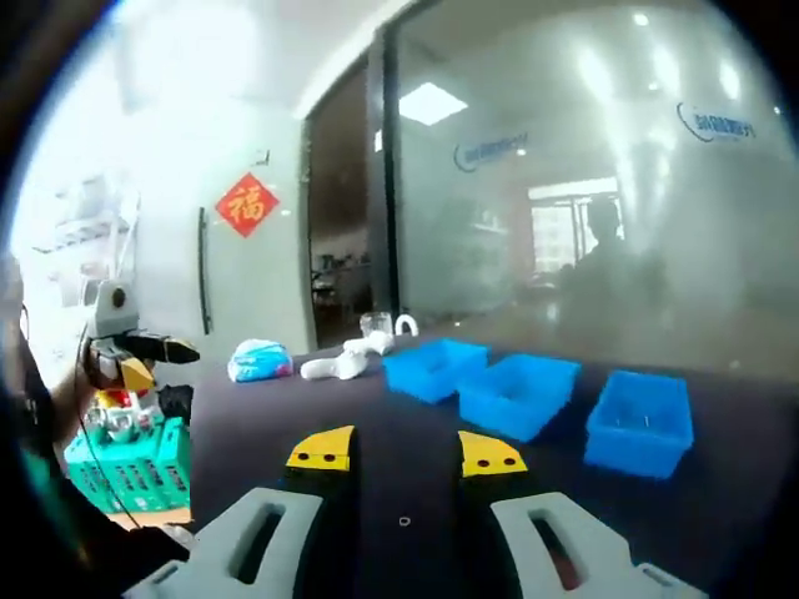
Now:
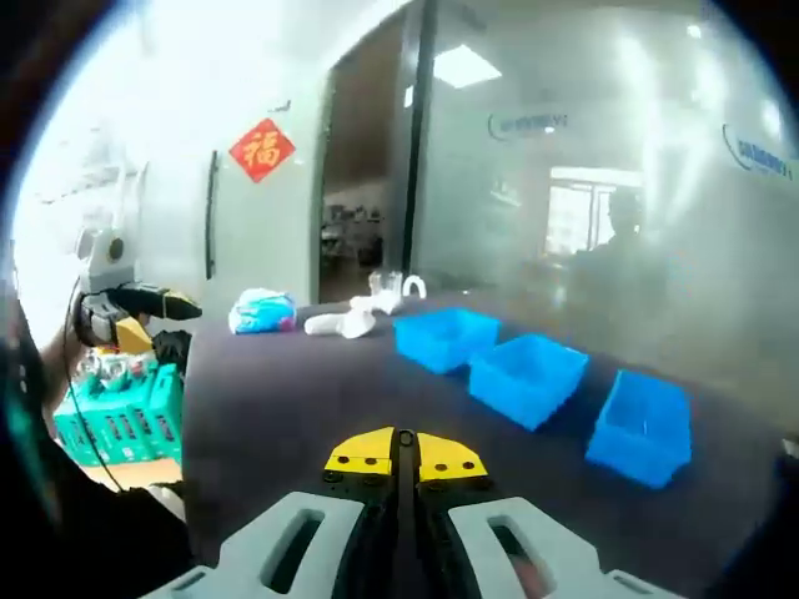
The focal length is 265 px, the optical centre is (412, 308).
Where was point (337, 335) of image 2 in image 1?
[332, 377]
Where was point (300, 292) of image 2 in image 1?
[298, 343]
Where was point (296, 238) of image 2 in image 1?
[289, 290]
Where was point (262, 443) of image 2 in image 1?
[264, 478]
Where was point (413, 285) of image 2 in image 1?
[405, 324]
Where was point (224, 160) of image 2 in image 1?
[211, 216]
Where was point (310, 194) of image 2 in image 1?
[297, 244]
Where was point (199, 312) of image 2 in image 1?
[197, 356]
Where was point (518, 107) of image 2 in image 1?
[482, 135]
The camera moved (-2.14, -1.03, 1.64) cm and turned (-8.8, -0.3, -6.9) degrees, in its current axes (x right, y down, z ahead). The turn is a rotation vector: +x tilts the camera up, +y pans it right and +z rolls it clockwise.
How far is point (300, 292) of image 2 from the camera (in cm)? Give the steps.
Match in image 1: (298, 343)
Lens distortion: too large to triangulate
Estimated depth: about 163.7 cm
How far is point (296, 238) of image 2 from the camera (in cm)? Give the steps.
Match in image 1: (289, 290)
Lens distortion: too large to triangulate
Estimated depth: about 152.2 cm
